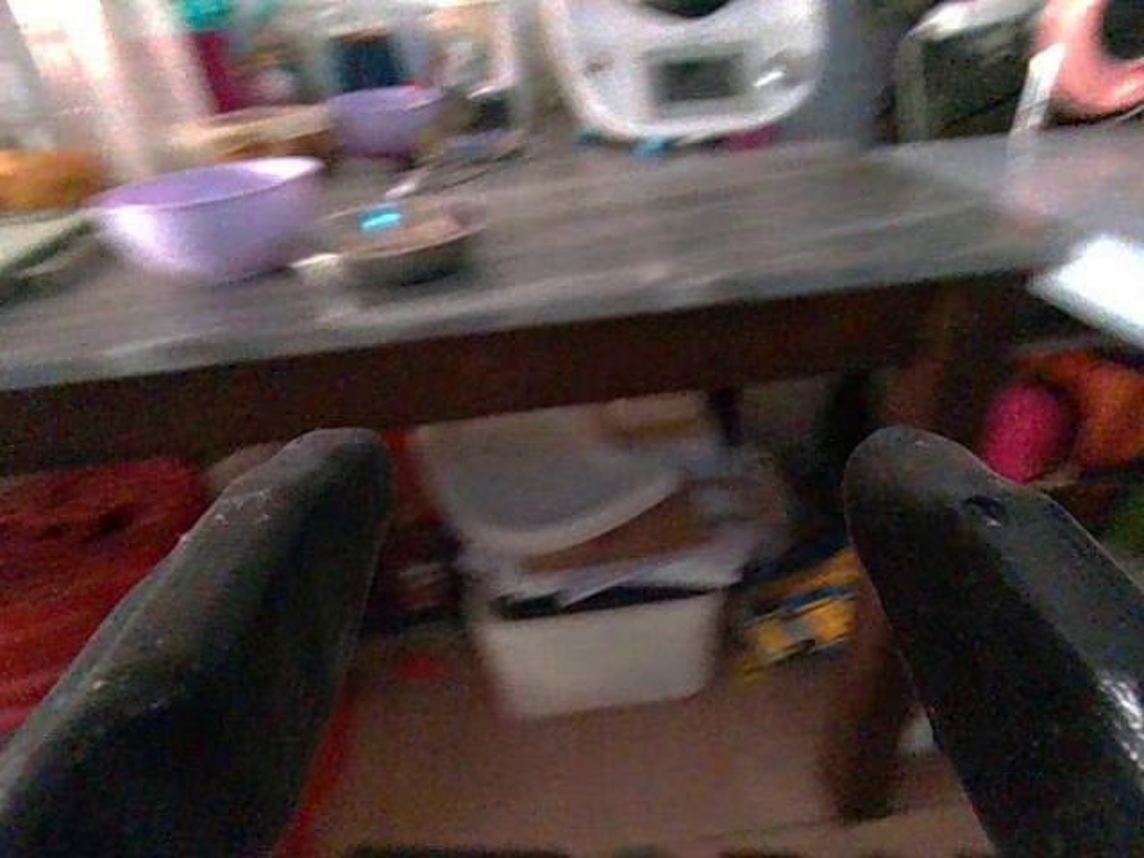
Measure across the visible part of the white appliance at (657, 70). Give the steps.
Real size ≈ 27.8 cm
Endpoints: (556, 70), (819, 70)
Size in the image = 819 − 556 = 263 px
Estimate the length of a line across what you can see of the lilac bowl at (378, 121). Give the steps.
Real size ≈ 11.3 cm
Endpoints: (335, 121), (435, 121)
Size in the image = 435 − 335 = 100 px
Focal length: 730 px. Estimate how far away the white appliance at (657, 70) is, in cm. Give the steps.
Depth = focal length × real size / size in the image = 730 × 27.8 / 263 = 77.2 cm
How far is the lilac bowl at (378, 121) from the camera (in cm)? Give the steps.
Depth = focal length × real size / size in the image = 730 × 11.3 / 100 = 82.5 cm
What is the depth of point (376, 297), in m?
0.461
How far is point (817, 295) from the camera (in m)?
0.448
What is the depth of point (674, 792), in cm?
89.3
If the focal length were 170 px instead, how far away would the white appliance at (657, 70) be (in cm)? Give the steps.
Depth = focal length × real size / size in the image = 170 × 27.8 / 263 = 18.0 cm
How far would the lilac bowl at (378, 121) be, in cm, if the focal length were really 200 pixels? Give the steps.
Depth = focal length × real size / size in the image = 200 × 11.3 / 100 = 22.6 cm
